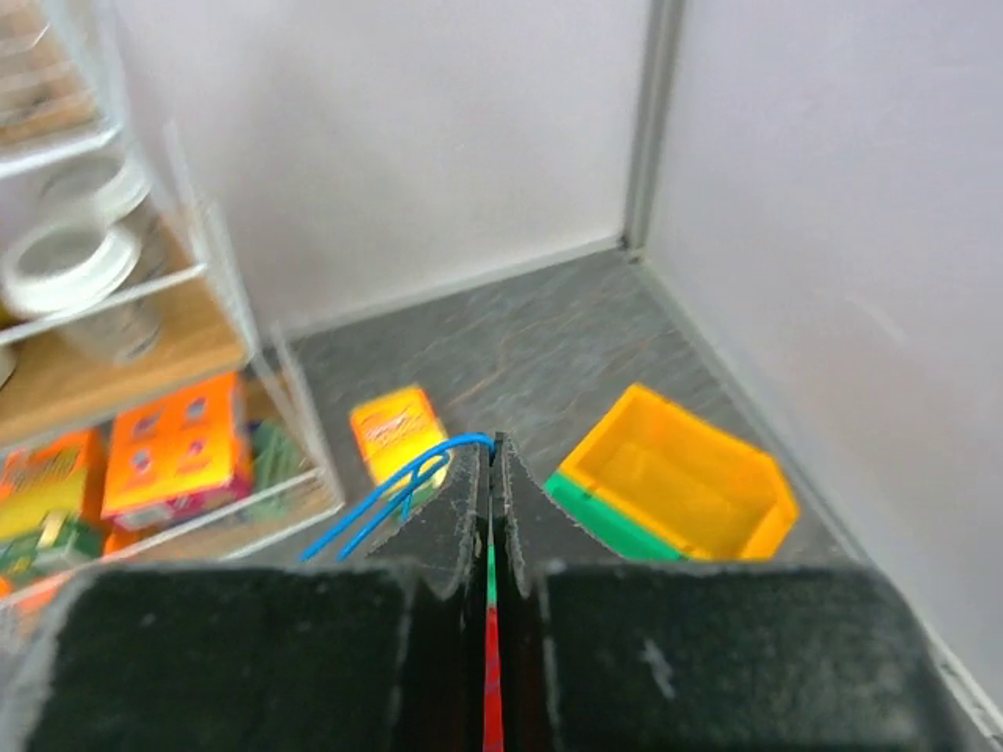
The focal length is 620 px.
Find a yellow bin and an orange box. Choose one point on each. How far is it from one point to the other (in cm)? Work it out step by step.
Yellow bin: pixel (701, 489), depth: about 58.2 cm
Orange box: pixel (179, 462), depth: about 50.2 cm
Offset in the image plane: about 45.8 cm
Depth offset = 58.2 - 50.2 = 8.0 cm
Total distance = sqrt(offset in the image plane^2 + depth offset^2) = sqrt(45.8^2 + 8.0^2) = 46.5 cm
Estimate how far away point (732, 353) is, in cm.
70.9
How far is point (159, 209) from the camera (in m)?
0.404
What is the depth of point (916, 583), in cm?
53.9
